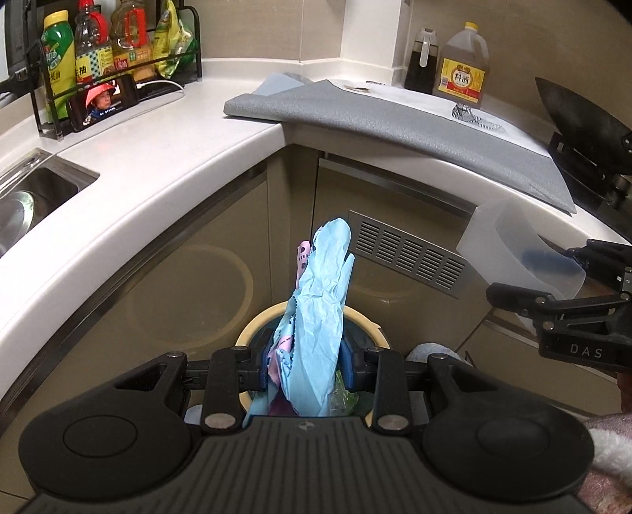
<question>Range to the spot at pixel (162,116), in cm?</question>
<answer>About 39.3 cm.</answer>
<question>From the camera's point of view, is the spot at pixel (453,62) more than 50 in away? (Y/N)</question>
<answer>N.</answer>
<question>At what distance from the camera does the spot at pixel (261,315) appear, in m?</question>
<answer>0.511 m or so.</answer>
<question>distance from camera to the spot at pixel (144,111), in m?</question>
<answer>0.426 m from the camera.</answer>
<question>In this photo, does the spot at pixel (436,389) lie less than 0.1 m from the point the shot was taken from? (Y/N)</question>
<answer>Y.</answer>
